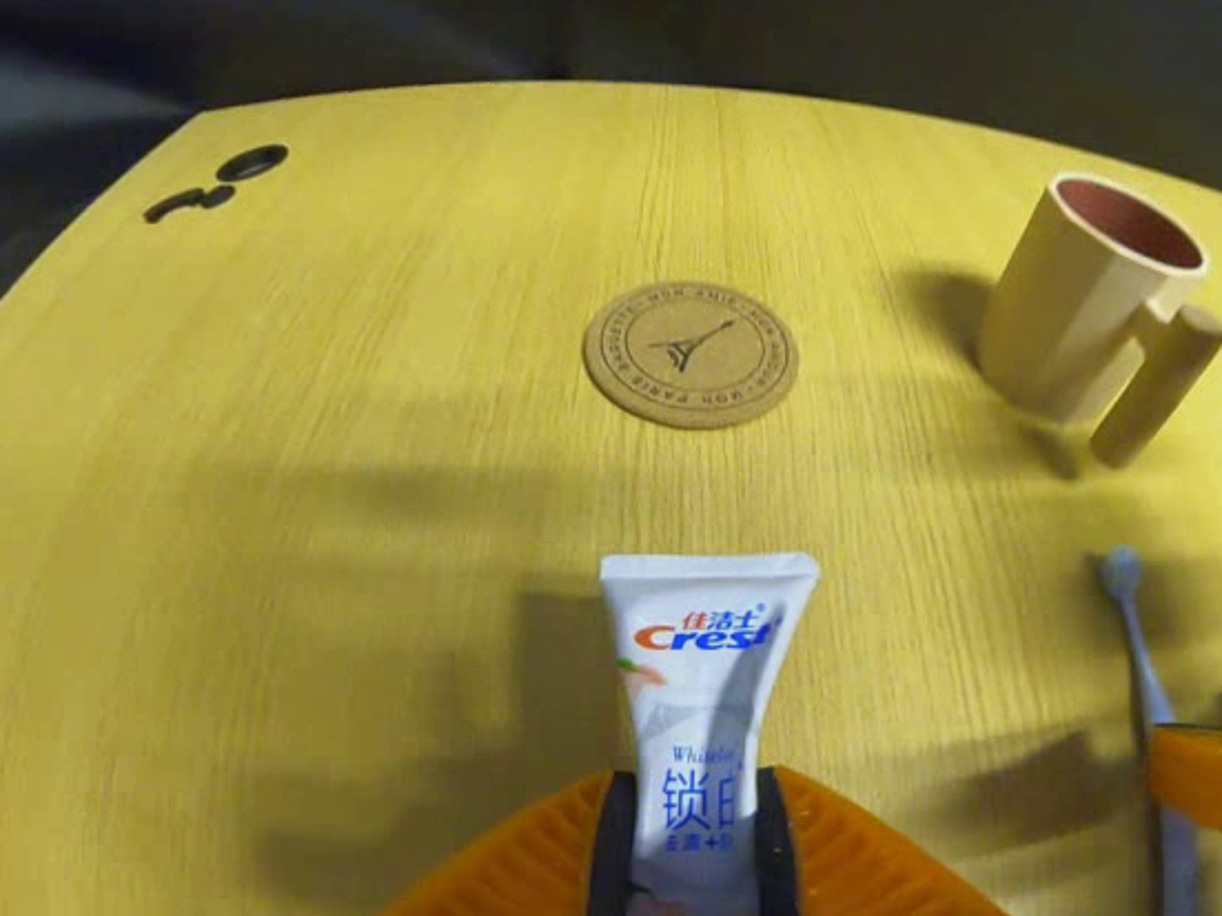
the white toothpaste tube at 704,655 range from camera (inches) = 5.4
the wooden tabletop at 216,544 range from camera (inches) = 8.3
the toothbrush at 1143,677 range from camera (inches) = 8.6
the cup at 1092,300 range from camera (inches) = 9.6
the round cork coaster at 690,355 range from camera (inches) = 11.7
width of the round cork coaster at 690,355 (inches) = 3.6
